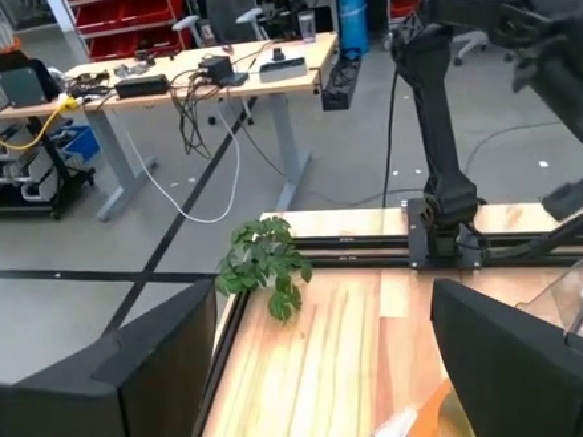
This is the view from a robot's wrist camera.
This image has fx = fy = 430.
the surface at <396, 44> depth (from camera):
0.7 m.
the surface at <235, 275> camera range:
0.8 m.
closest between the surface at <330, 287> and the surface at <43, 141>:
The surface at <330, 287>.
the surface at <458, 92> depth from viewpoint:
3.3 m.
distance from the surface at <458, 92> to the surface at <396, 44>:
3.0 m.
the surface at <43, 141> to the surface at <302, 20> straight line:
1.8 m.
